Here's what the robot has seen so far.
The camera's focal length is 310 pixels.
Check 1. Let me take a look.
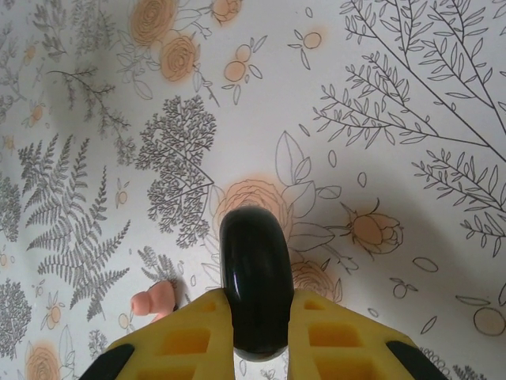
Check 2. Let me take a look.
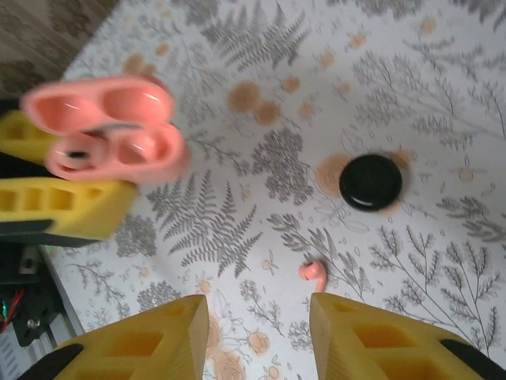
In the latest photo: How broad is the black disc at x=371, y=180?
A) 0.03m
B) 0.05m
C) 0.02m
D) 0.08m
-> B) 0.05m
